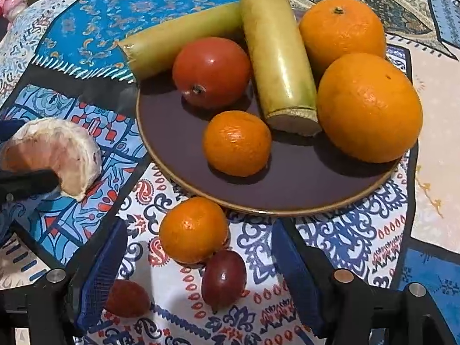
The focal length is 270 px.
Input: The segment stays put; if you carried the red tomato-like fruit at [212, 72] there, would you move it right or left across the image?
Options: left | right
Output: left
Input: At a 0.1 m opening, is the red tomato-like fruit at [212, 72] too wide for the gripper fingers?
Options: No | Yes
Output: No
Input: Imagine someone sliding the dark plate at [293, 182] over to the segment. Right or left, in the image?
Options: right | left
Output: left
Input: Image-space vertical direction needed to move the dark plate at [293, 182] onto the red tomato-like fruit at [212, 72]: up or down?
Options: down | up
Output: up
